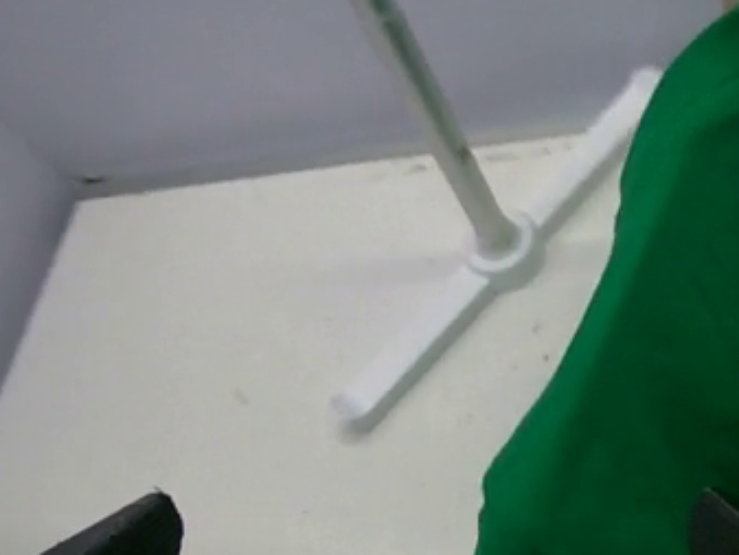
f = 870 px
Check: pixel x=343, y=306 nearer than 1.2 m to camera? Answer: Yes.
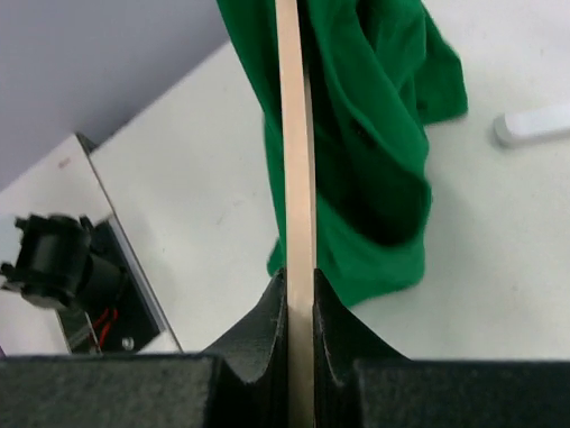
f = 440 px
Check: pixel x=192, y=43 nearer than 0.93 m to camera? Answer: Yes.
